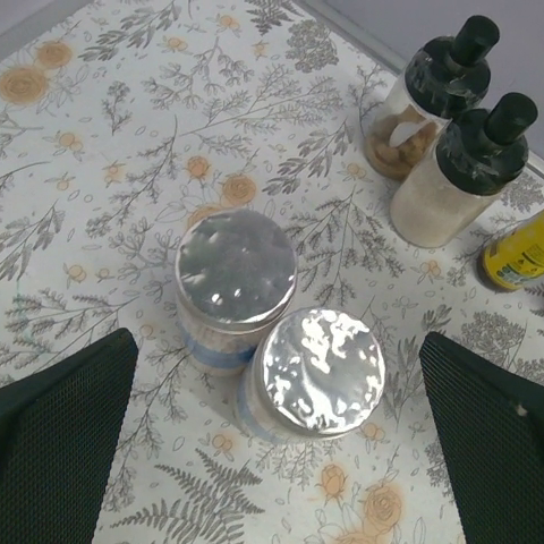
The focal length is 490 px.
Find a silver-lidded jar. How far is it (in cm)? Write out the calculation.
Pixel: (236, 263)
Endpoints: (178, 291), (295, 291)
Size in the image = 295 - 178 = 117 px
Physical size ~ 5.2 cm
Distance = focal length * physical size / size in the image = 490 * 5.2 / 117 = 21.8 cm
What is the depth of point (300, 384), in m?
0.206
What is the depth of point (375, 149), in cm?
42.4
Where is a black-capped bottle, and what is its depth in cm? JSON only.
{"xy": [439, 87], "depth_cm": 33.9}
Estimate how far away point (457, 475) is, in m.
0.119
